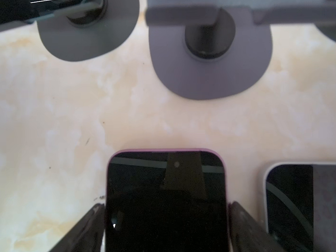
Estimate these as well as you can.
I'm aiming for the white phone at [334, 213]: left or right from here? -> I'm going with right.
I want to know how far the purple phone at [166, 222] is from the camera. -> About 88 mm.
